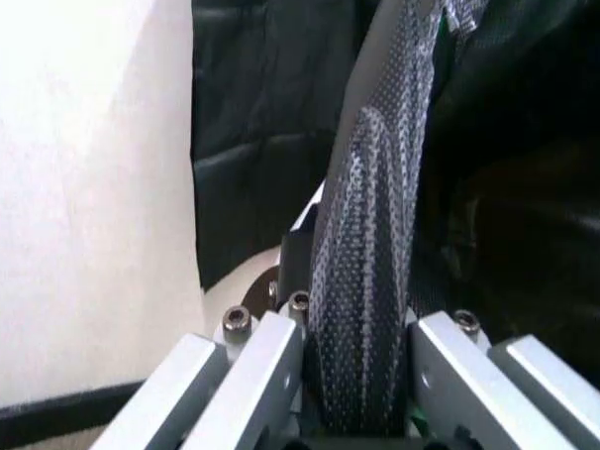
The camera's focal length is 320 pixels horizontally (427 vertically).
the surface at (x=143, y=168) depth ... 34.9 cm
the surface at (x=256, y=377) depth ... 6.9 cm
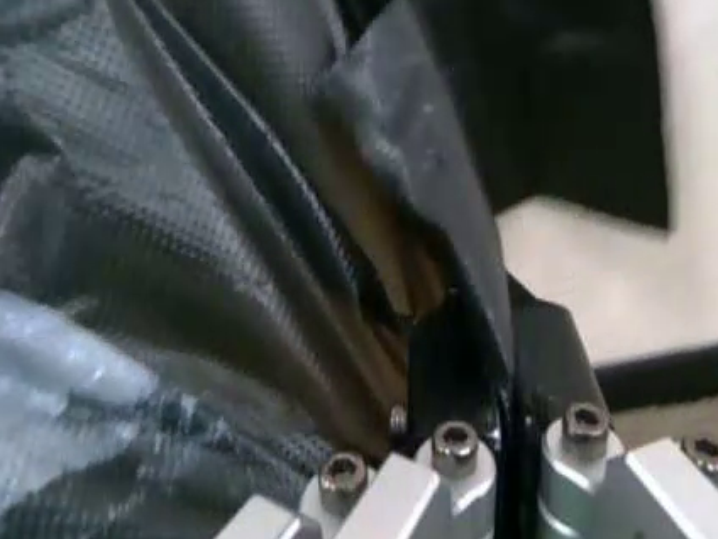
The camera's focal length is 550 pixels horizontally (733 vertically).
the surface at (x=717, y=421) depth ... 49.0 cm
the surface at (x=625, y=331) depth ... 51.0 cm
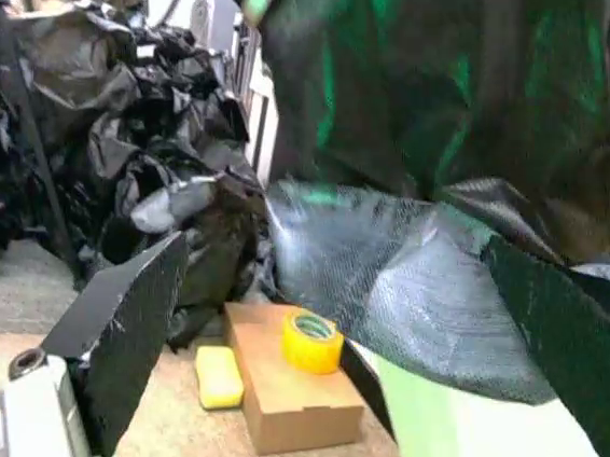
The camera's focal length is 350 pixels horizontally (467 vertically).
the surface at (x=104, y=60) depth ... 82.2 cm
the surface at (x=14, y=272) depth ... 74.4 cm
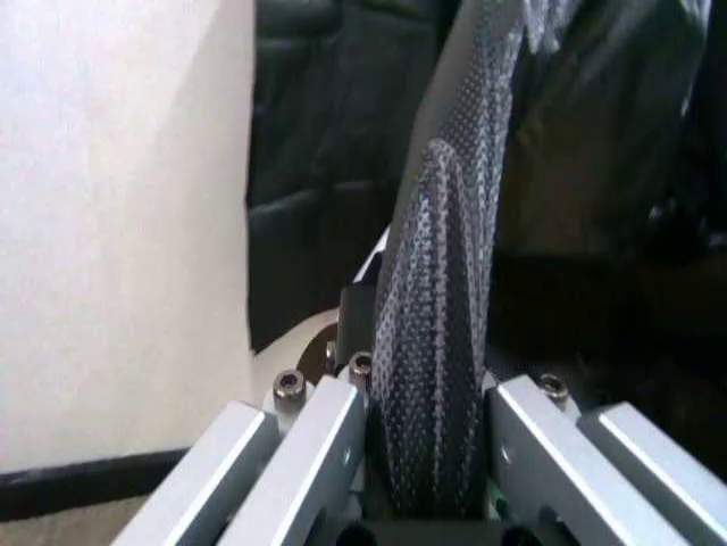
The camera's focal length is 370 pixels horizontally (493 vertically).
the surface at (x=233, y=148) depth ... 34.2 cm
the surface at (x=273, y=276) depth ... 32.9 cm
